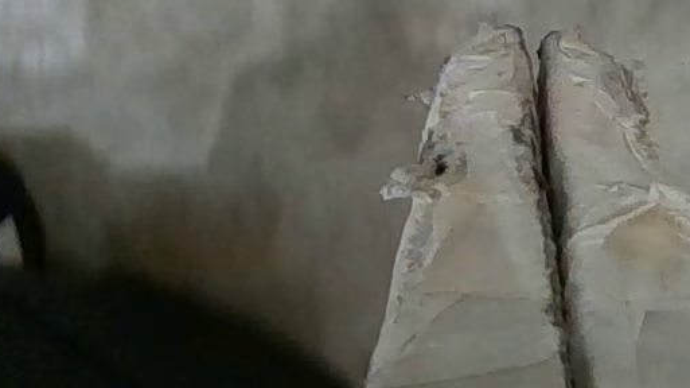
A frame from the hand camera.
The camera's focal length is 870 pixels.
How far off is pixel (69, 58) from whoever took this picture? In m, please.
0.543 metres
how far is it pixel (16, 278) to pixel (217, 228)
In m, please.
0.194 metres
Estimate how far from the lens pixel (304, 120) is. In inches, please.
21.0 inches
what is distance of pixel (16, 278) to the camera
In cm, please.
39.0 centimetres
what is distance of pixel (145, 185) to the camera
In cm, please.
57.1 centimetres
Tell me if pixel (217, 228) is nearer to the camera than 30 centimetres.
nope
